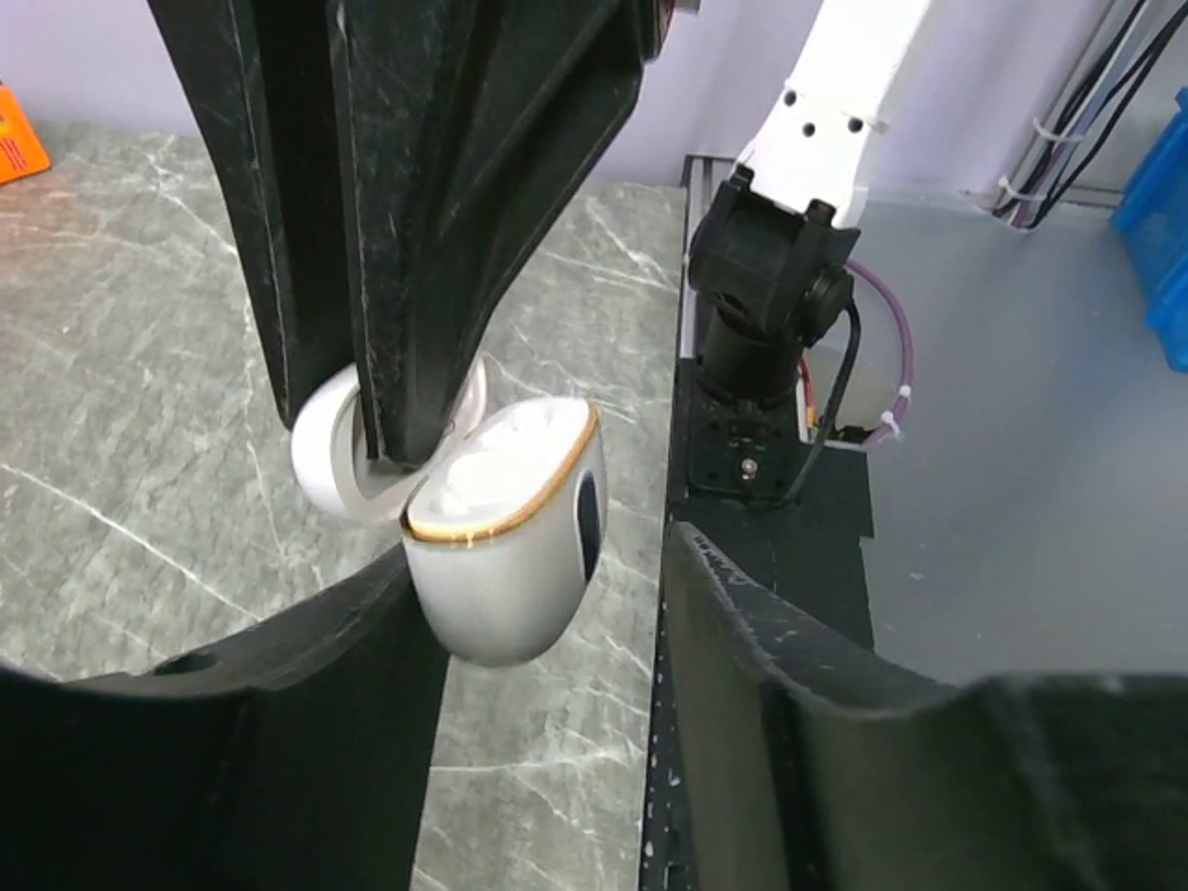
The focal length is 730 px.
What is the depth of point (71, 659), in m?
0.366
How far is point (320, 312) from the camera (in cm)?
10.8
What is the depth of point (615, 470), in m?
0.458
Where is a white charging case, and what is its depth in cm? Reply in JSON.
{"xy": [505, 520], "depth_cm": 10.0}
